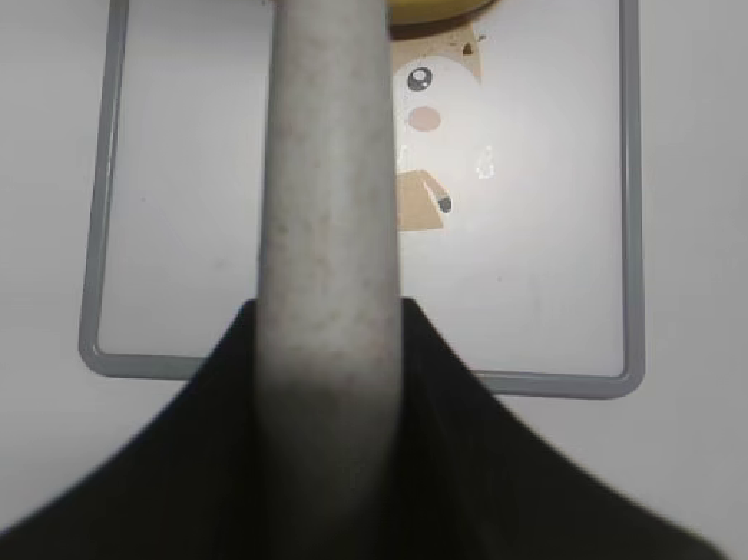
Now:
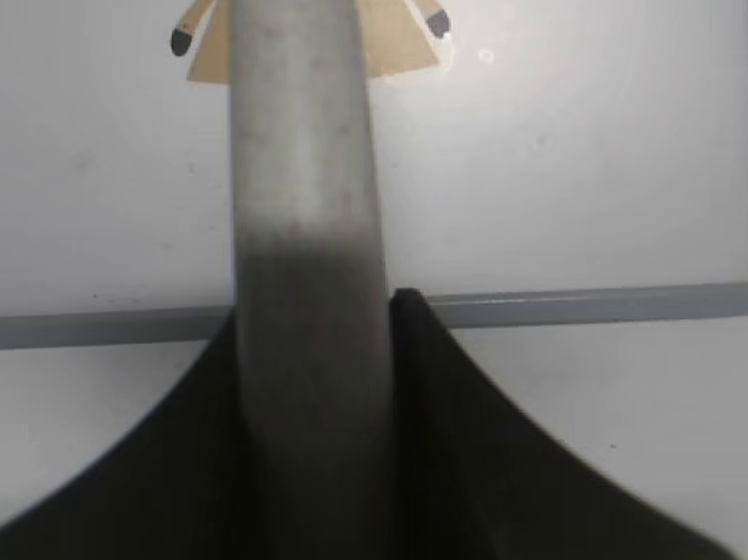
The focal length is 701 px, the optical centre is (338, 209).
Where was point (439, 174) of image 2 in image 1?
[438, 291]
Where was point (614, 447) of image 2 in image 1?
hidden
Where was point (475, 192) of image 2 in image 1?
[458, 305]
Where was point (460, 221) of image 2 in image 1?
[448, 321]
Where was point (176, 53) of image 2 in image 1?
hidden
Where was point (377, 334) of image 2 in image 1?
moved
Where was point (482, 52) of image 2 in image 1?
[468, 224]
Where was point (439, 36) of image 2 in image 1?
[445, 211]
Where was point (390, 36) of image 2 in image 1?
[416, 208]
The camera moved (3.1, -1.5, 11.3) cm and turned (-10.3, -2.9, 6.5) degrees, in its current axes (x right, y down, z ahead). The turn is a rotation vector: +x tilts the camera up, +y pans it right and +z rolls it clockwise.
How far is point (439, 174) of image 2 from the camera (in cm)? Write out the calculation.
In image 1: (438, 291)
Lens distortion: small
Corrected for the turn = (438, 291) rotated by (10.3, 2.9, -6.5) degrees = (476, 151)
Shift in x = 476 - 439 = 37 px
Pixels from centre = 476 - 338 = 138 px
Depth = (focal length × move right - pixels from centre × move ahead) / shift = (701 × 3.1 - 138 × 11.3) / 37 = (2173.1 - 1559.4) / 37 = 613.7 / 37 = 16.6 cm
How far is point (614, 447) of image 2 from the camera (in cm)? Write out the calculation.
In image 1: hidden, so can't triangulate
Depth ≈ 17.6 cm
